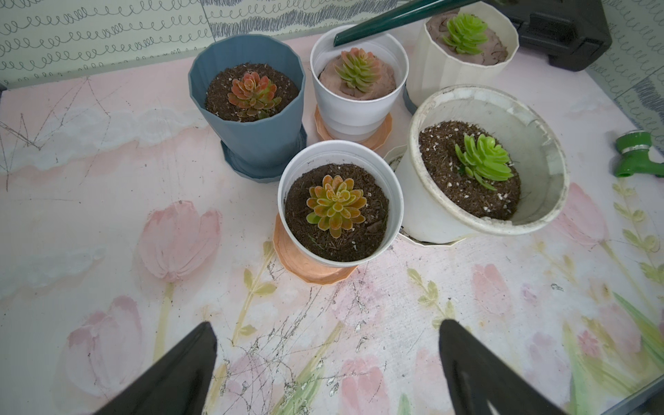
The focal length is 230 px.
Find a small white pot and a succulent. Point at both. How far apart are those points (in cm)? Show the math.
Small white pot: pixel (335, 151), depth ≈ 27.5 cm
Succulent: pixel (335, 202), depth ≈ 23.8 cm
Difference across the image ≈ 5.6 cm
Depth difference = 27.5 - 23.8 = 3.7 cm
Distance = sqrt(difference across the image^2 + depth difference^2) = sqrt(5.6^2 + 3.7^2) = 6.7 cm
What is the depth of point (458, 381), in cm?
8.4
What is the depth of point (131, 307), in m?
0.297
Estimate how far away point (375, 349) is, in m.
0.299
